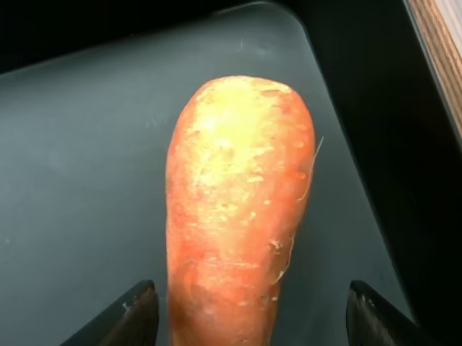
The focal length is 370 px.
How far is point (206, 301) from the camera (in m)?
0.086
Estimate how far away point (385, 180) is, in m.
0.121
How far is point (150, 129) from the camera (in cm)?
12.3
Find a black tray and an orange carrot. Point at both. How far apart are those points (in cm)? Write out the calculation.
Black tray: at (27, 191), depth ≈ 11.6 cm
Orange carrot: at (237, 214), depth ≈ 8.6 cm
Offset across the image ≈ 6.8 cm
Depth offset = 11.6 - 8.6 = 3.0 cm
Total distance = √(offset across the image² + depth offset²) = √(6.8² + 3.0²) = 7.4 cm
